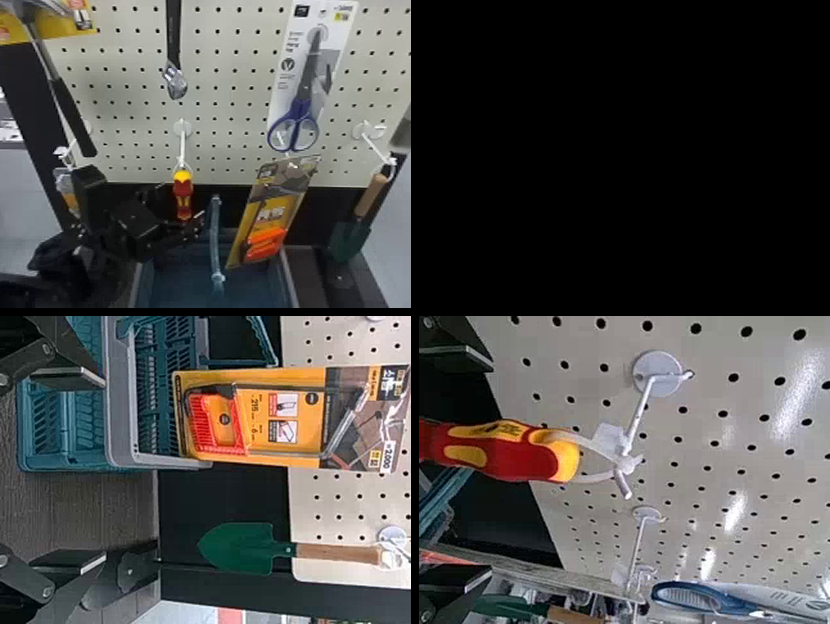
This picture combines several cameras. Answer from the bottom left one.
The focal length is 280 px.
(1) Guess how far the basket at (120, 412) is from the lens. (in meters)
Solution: 0.267m from the camera.
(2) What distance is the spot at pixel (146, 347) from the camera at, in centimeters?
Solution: About 49.1cm.
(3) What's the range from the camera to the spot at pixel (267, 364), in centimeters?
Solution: Looks like 38.4cm.
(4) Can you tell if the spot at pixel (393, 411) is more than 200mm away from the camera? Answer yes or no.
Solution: yes
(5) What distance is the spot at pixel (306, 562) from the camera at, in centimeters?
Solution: Approximately 40.1cm.
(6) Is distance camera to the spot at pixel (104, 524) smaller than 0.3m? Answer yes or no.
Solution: no
